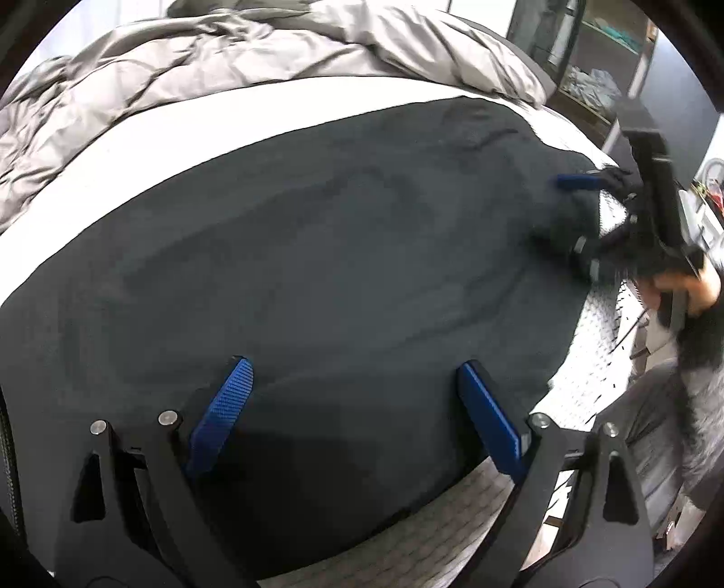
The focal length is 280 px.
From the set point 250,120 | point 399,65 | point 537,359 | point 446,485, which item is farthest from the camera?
point 399,65

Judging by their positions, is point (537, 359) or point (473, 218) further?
point (473, 218)

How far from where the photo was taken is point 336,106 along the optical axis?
0.332m

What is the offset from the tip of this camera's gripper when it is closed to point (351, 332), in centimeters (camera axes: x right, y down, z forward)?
(-0.1, -1.3, 0.6)

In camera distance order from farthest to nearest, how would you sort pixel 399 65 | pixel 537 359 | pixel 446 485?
pixel 399 65, pixel 537 359, pixel 446 485

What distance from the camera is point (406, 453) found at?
103 millimetres

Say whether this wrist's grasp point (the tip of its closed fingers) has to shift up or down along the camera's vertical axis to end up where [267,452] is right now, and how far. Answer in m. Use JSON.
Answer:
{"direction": "down", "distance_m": 0.036}

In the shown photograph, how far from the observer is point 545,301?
0.506 feet

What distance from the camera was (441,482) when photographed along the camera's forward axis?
0.312 feet

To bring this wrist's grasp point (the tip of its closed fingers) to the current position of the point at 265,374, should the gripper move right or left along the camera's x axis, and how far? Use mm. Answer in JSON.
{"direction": "left", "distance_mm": 41}

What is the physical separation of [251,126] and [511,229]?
31.1cm

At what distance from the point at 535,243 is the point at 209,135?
0.369m

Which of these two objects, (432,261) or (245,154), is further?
(245,154)

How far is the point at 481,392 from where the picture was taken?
0.307ft

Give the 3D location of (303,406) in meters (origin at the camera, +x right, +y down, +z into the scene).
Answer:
(-0.022, 0.052, 0.114)

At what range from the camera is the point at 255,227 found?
0.173 metres

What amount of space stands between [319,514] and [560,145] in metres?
0.668

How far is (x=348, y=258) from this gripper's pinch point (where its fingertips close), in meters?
0.063

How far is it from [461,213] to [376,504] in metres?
0.193

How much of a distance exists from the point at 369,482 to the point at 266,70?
654 millimetres

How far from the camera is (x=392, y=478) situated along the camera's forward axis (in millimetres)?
97

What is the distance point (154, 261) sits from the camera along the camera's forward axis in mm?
152

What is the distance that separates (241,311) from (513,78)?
2.692 feet

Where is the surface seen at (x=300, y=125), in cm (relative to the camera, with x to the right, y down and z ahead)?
(-6.3, -19.5, 28.7)

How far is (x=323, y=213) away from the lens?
0.183m

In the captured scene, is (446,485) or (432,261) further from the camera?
(432,261)

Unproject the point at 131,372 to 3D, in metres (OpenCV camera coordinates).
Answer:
(-0.120, 0.045, 0.110)
